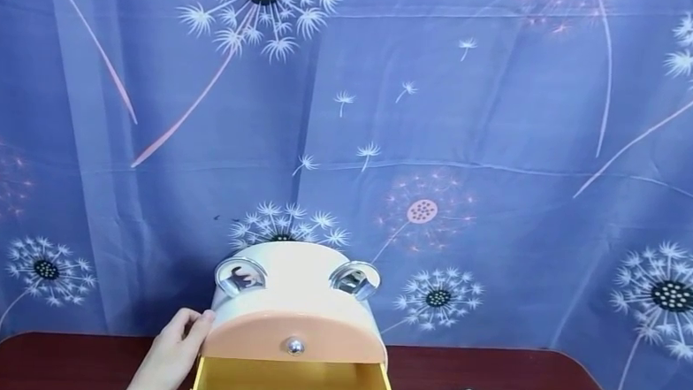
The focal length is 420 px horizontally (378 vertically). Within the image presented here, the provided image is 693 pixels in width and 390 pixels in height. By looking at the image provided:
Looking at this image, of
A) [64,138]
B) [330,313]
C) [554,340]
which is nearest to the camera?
[64,138]

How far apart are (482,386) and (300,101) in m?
0.567

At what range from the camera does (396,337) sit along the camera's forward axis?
0.742 meters

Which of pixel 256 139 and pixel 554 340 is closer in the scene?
pixel 256 139

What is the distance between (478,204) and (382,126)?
0.196 meters

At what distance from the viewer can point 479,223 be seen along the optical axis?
650 mm

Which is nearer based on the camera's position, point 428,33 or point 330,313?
point 428,33

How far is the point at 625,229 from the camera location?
707 millimetres

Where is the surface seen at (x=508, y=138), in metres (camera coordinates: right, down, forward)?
(0.207, -0.081, 0.602)

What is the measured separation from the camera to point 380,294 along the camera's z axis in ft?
2.272

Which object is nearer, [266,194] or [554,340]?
[266,194]

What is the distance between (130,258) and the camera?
58.3 cm

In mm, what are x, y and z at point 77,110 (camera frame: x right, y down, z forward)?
(-323, -116, 470)

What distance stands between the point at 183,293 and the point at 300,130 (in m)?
0.347

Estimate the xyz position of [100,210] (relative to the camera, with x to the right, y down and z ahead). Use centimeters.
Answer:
(-34.1, 2.2, 53.8)

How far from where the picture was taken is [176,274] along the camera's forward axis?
613 millimetres

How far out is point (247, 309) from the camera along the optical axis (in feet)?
1.898

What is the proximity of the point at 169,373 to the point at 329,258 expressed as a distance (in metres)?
0.272

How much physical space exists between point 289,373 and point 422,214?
1.014 feet

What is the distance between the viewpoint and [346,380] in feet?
1.805

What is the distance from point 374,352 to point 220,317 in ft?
0.621

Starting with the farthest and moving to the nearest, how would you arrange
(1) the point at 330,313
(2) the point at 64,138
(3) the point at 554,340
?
(3) the point at 554,340 > (1) the point at 330,313 > (2) the point at 64,138

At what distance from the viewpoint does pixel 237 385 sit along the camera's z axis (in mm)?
500
